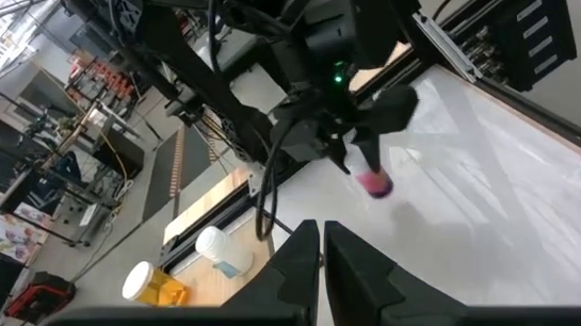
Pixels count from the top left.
- Is the separation between the point at [526, 144] and the camera under 0.9 m?
- yes
- Find the depth of the point at [207, 264]. A rough figure will do. Tell me briefly.
- 0.44 m or so.
- Give the depth of the point at [523, 157] relative to the camera. A rough figure will do. Tell me briefly.
- Looks like 0.42 m.
- Which is further into the scene, the point at [409, 218] or the point at [307, 188]? Tell me briefly.
- It's the point at [307, 188].
- Can you measure the point at [3, 297] to the point at [207, 264]? A rough figure will do. Tell me briefly.
- Best guess: 4.47 m.
- how far away is the point at [409, 218] from the point at [523, 157]
A rough figure will do. Tell me briefly.
- Roughly 0.16 m in a straight line.
- Given the point at [3, 297] and the point at [156, 273], return the one closer to the camera. Tell me briefly.
- The closer one is the point at [156, 273].
